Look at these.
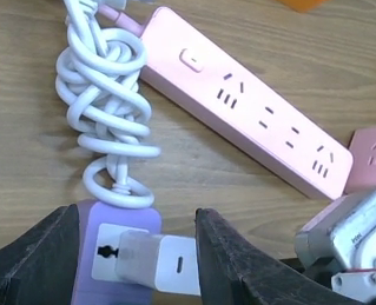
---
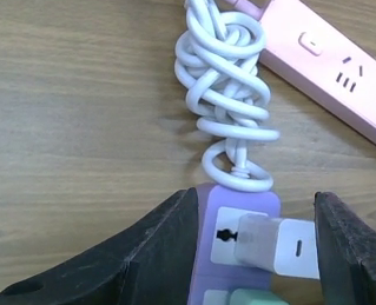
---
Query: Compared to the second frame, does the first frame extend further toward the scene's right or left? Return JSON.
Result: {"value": "right"}
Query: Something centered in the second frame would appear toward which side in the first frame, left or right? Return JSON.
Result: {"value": "left"}
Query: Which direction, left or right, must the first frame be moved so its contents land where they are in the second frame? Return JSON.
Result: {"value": "right"}
